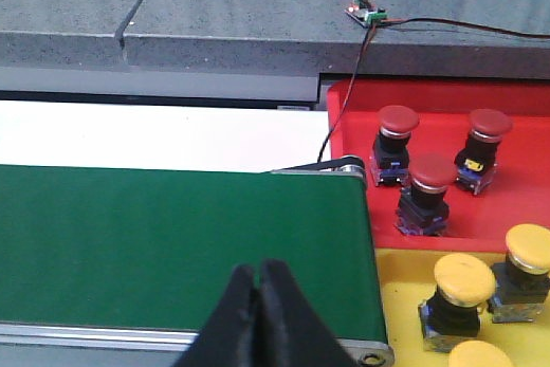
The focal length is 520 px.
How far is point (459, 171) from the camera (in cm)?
49.4
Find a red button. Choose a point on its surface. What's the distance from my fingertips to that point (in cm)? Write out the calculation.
Where the fingertips would meet: pixel (267, 304), depth ≈ 11.7 cm
Red button: pixel (397, 117), depth ≈ 47.3 cm
Ahead = object depth - fingertip depth = 47.3 - 11.7 = 35.6 cm
Right of the fingertips ≈ 12.7 cm
Down from the fingertips ≈ -7.1 cm
Straight-line distance = √(ahead² + right² + down²) = √(35.6² + 12.7² + (-7.1)²) = 38.5 cm
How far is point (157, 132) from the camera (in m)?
0.590
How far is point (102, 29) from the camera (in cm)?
57.5
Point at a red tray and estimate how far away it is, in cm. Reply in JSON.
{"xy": [543, 184], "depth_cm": 51.2}
